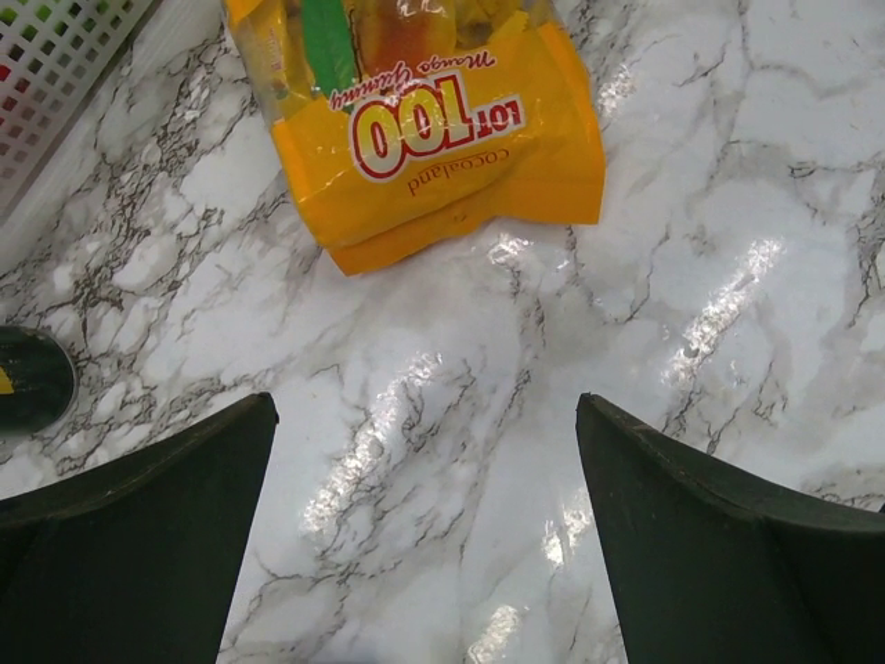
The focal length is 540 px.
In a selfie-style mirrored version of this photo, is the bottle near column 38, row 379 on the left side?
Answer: No
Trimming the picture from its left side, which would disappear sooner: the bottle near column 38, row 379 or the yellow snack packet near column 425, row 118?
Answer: The bottle
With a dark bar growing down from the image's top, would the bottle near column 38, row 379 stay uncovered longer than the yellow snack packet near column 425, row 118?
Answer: Yes
